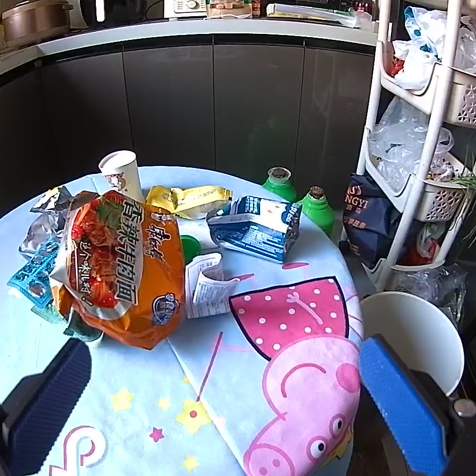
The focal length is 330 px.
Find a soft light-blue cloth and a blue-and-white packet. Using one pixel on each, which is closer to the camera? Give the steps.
Soft light-blue cloth: pixel (140, 425), depth ≈ 24.3 cm
Blue-and-white packet: pixel (256, 229), depth ≈ 38.8 cm
Depths: 24.3 < 38.8
Closer to the camera: soft light-blue cloth
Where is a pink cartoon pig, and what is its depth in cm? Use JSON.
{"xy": [307, 404], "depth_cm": 25.6}
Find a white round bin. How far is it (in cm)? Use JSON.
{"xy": [415, 344], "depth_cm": 48.3}
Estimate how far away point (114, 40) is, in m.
0.892
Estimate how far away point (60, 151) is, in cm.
114.0
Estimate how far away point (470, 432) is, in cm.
5.3
